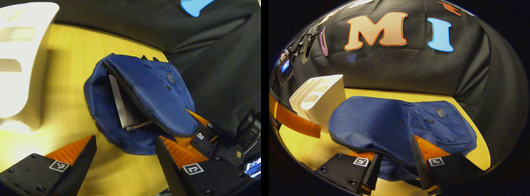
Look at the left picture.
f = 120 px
### From this vantage point, how far off is point (209,112)?
62.4 cm

### Depth of the book seen at (122,109) from the viewer?
27.8 cm

### How far does the camera sit from point (175,30)?
46.5 cm

### Is point (115,138) less than 10 cm from the camera?
No

### Pick the farther one: point (173,133) or point (127,23).
Point (127,23)

### Tell me the distance from the viewpoint to point (202,28).
43.7 cm

### camera to point (76,51) distance pls
32.5 cm

